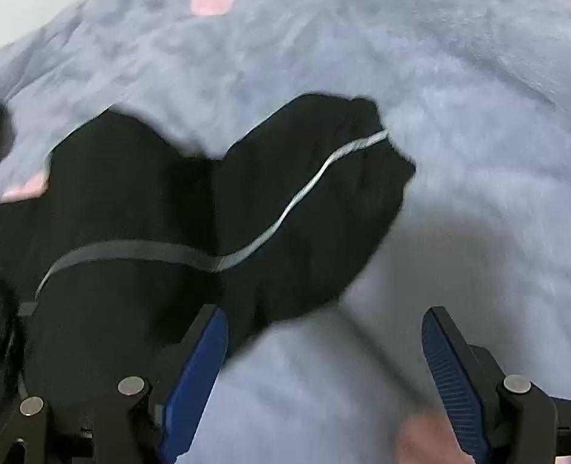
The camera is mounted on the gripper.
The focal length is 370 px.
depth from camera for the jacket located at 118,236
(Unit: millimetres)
It's about 255 millimetres away.
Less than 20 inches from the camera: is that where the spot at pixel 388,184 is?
Yes.
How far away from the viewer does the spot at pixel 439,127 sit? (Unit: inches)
Close to 10.7 inches.
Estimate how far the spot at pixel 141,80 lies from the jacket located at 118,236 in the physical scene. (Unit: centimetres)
That's roughly 27.7 centimetres.
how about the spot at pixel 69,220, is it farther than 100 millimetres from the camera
Yes.
